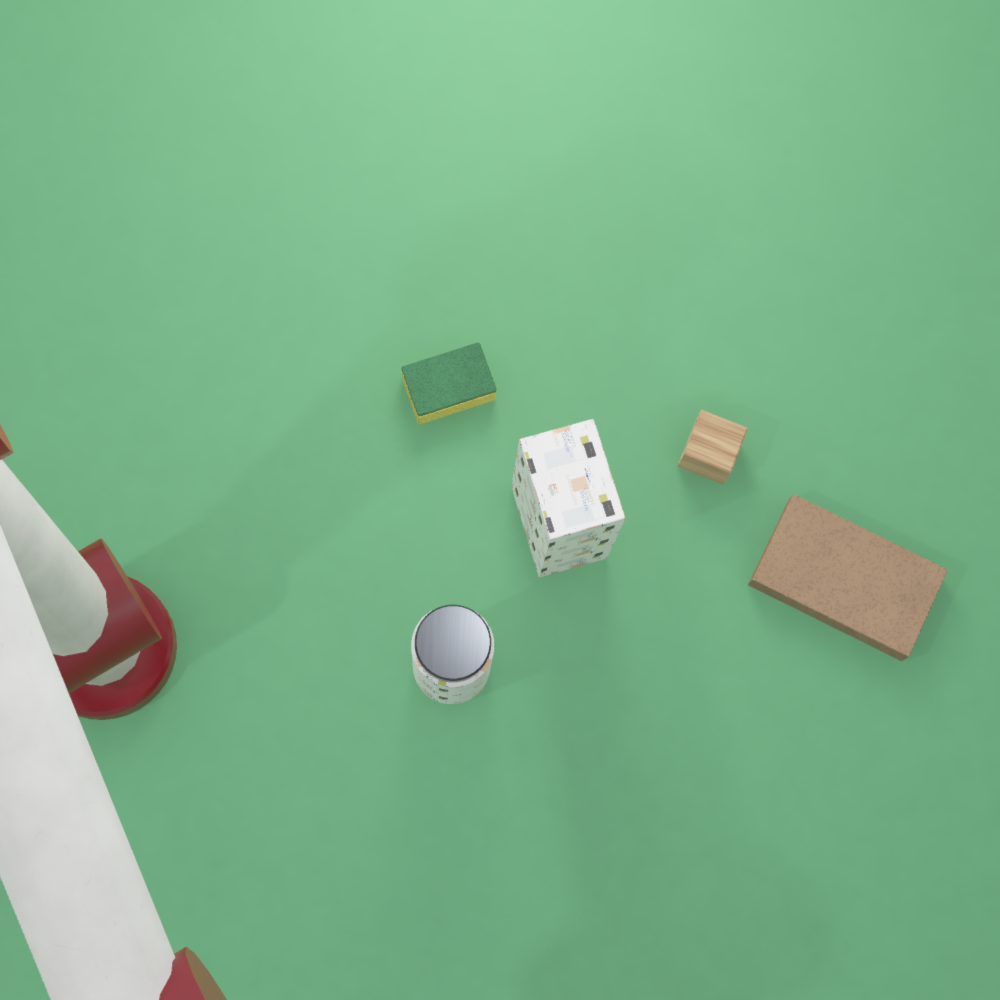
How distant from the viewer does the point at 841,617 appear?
174.8 cm

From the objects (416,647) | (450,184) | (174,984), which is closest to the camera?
(174,984)

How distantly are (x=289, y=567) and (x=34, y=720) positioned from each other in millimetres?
661

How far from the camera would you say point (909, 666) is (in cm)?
176.9

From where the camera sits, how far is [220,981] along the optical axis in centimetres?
167.1

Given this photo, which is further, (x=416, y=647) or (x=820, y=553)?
(x=820, y=553)

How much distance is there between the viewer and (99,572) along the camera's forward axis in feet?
5.098

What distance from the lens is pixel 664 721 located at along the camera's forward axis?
174.7 cm

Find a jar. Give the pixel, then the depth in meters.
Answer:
[452,653], 1.604 meters

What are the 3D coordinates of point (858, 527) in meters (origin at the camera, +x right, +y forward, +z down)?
(0.362, 1.771, 0.028)

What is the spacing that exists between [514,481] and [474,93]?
17.71 inches

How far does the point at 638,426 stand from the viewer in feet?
5.970

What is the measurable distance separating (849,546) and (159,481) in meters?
0.703

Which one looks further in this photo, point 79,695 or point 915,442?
point 915,442

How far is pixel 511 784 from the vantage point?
1.726 metres

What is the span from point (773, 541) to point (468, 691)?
34.9 cm

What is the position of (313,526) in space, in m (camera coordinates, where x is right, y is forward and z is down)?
(-0.190, 1.782, 0.027)

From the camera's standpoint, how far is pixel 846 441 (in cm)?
182.4
